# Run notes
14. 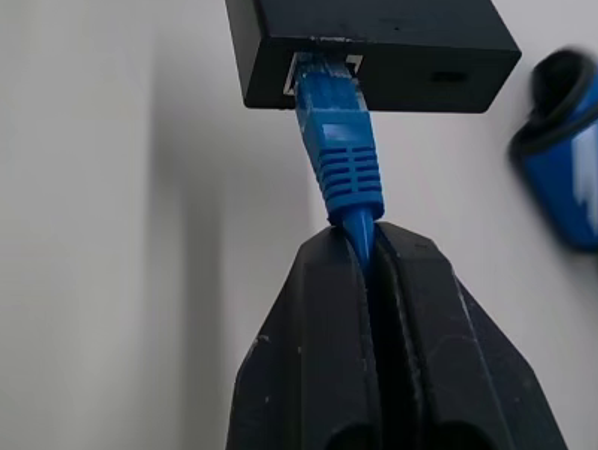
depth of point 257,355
7.0 centimeters

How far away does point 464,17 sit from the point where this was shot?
12.3 centimeters

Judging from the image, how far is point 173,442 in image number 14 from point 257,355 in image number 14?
8.1 centimeters

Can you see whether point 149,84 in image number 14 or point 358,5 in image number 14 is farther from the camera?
point 149,84 in image number 14

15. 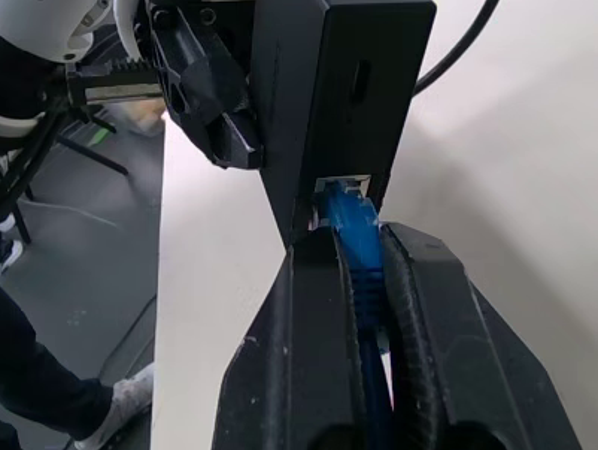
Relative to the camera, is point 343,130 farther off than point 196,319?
no

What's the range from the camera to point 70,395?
106.5 centimeters

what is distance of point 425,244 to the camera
8.4 centimeters

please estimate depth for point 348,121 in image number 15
10.3 centimeters

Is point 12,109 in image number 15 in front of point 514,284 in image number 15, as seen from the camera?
no

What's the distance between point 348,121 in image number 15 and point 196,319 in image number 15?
22.9 centimeters

